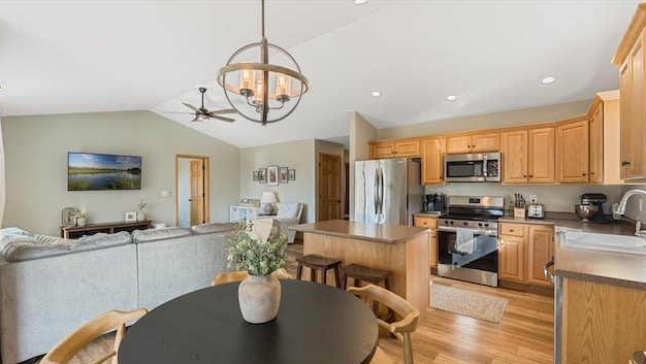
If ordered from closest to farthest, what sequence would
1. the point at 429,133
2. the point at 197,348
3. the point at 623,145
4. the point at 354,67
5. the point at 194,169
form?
the point at 197,348 < the point at 623,145 < the point at 354,67 < the point at 429,133 < the point at 194,169

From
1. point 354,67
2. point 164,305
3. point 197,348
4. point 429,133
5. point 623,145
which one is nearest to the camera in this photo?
point 197,348

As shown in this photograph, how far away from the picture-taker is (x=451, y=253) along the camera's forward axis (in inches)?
165

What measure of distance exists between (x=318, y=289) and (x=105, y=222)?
238 inches

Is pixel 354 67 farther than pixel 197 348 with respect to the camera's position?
Yes

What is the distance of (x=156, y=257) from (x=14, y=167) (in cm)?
429

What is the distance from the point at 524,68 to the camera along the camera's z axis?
3.39 metres

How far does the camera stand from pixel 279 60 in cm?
373

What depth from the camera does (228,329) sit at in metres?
1.25

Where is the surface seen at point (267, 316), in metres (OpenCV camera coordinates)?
(-0.24, 0.58, 1.30)

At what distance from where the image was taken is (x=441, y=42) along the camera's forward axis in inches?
125

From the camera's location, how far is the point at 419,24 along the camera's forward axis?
2.96 m

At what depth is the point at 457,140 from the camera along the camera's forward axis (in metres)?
4.50

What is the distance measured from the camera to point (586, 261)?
68.0 inches

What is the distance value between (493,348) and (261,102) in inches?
106

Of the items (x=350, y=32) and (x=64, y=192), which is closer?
(x=350, y=32)

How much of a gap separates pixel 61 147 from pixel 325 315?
6.47 m

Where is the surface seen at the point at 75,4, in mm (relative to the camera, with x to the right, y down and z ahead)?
(-1636, -1174, 1983)

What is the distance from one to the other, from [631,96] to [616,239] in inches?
60.8

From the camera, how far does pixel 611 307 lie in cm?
149

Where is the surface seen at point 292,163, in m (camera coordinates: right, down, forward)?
(-0.74, -0.45, 7.27)

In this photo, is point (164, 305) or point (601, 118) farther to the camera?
point (601, 118)

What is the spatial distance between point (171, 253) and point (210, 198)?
16.4ft
